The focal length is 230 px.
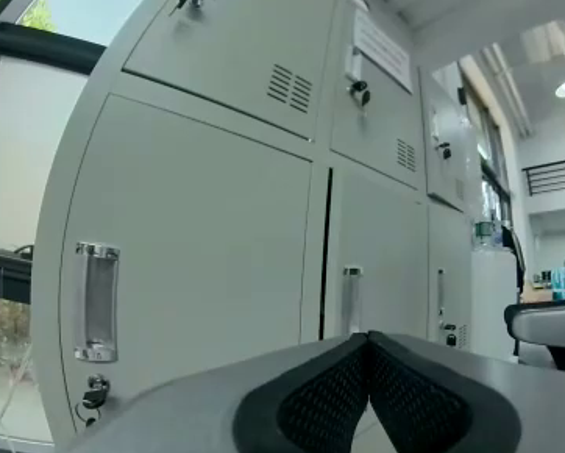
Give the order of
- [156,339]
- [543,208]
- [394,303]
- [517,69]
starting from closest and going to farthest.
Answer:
[156,339], [394,303], [517,69], [543,208]

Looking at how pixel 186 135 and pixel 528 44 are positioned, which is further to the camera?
pixel 528 44

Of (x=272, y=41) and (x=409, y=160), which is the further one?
(x=409, y=160)

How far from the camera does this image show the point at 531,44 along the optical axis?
205.2 centimetres

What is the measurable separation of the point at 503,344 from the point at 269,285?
106.8 centimetres

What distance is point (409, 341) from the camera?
0.300ft

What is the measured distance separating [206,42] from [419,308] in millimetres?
573

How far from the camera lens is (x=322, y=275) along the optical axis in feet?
1.05

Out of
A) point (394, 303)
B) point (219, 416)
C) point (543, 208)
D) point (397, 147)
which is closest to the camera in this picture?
point (219, 416)

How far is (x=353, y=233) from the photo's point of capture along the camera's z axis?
0.35 metres

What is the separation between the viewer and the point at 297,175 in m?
0.32

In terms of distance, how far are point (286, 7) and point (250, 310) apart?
47.8cm

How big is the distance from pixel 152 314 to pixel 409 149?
0.54m

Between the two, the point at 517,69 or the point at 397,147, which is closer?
the point at 397,147

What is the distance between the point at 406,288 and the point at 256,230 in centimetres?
30.4

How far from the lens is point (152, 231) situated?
0.780 ft

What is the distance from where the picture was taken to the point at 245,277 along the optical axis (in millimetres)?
275

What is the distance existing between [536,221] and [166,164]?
23.068ft

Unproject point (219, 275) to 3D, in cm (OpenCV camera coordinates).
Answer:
(-6.9, 5.2, 26.3)

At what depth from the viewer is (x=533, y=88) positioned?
281.7 cm

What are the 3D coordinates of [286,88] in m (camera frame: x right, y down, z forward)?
(-0.003, -0.201, 0.322)

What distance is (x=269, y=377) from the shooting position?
78 millimetres

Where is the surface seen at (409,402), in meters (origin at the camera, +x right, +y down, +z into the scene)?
(0.041, 0.065, 0.065)
